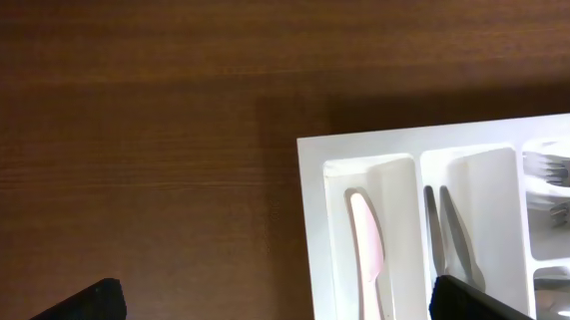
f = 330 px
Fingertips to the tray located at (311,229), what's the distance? ~0.163 m
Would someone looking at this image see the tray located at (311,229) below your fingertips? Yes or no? no
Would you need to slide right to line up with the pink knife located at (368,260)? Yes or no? yes
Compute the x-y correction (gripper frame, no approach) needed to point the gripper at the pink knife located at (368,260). 0.083 m right, then 0.129 m down
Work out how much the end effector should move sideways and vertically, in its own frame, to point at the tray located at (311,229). 0.025 m right, then 0.075 m down
